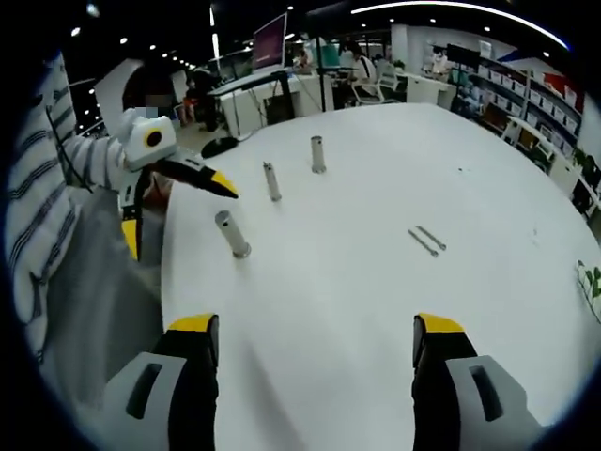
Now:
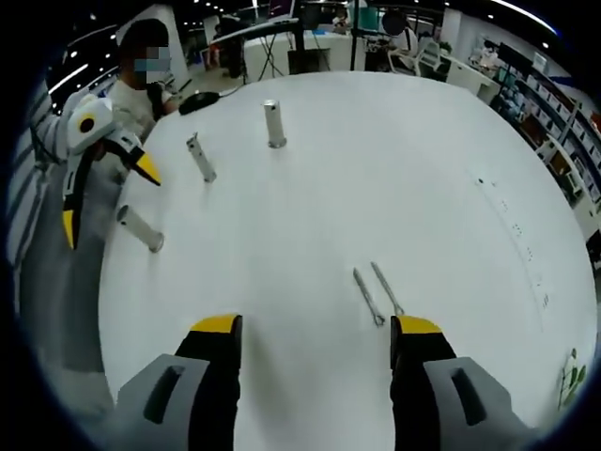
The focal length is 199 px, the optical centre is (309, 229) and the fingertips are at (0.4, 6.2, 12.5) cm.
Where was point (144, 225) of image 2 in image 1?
[236, 230]
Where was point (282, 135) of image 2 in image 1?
[322, 163]
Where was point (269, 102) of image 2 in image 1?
[315, 139]
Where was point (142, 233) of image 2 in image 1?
[233, 238]
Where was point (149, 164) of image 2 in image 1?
[225, 181]
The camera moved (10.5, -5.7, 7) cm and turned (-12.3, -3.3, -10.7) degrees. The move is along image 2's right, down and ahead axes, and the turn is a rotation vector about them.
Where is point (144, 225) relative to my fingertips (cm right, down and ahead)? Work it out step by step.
Match in image 1: (236, 230)
Lens distortion: too large to triangulate
Depth ≈ 15.9 cm
Right of the camera ≈ -17.9 cm
Down from the camera ≈ -0.5 cm
Offset = (right, down, depth) − fingertips = (-17.9, -0.5, 15.9) − (0.4, 6.2, 12.5) = (-18.3, -6.7, 3.4) cm
Would closing now pinch that exact spot? no
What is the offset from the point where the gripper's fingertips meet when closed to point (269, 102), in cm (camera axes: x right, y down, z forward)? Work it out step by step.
Match in image 1: (315, 139)
Lens distortion: too large to triangulate
Depth ≈ 19.3 cm
Right of the camera ≈ -4.7 cm
Down from the camera ≈ -14.6 cm
Offset = (right, down, depth) − fingertips = (-4.7, -14.6, 19.3) − (0.4, 6.2, 12.5) = (-5.1, -20.8, 6.8) cm
Would closing now pinch that exact spot? no
